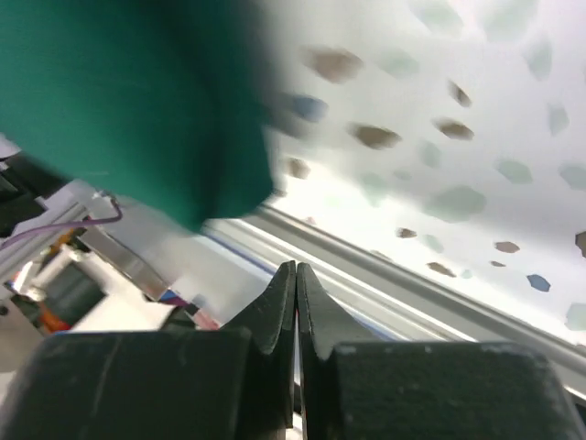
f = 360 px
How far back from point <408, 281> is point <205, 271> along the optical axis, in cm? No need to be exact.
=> It's 31 cm farther away.
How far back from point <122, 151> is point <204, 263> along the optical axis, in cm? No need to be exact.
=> It's 34 cm farther away.
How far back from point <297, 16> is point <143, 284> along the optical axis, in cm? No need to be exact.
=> It's 73 cm farther away.
